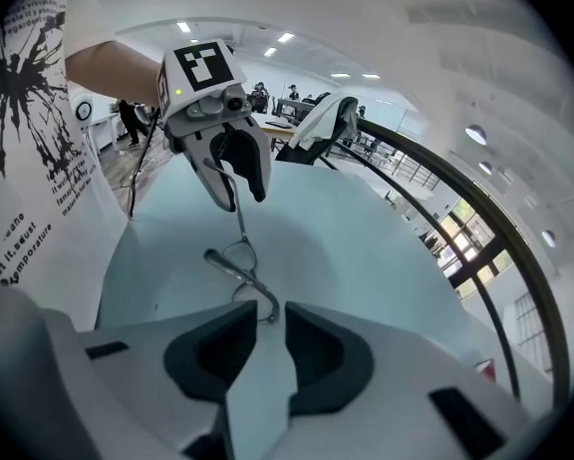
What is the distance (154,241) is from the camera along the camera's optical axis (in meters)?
0.206

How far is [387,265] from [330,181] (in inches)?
14.20

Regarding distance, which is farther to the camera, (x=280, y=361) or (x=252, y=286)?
(x=252, y=286)

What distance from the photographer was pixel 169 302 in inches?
6.15

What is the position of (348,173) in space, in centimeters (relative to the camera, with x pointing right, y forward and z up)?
(29.9, 68.2, 27.3)

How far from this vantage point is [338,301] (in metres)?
0.227

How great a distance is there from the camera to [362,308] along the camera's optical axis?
0.227m

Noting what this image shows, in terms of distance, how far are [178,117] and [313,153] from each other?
0.781 metres

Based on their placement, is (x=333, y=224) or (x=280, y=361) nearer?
(x=280, y=361)

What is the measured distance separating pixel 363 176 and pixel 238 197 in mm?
4116

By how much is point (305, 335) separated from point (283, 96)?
6.038 metres

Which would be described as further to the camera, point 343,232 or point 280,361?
point 343,232

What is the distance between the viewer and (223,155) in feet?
0.677

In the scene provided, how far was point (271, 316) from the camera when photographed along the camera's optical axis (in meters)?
0.187

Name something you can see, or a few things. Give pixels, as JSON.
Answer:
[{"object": "railing", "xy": [424, 210]}]

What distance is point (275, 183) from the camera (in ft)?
1.419

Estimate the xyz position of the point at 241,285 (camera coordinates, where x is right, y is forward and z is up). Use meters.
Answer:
(-0.066, 0.206, -0.082)

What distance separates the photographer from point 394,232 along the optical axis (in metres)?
0.422
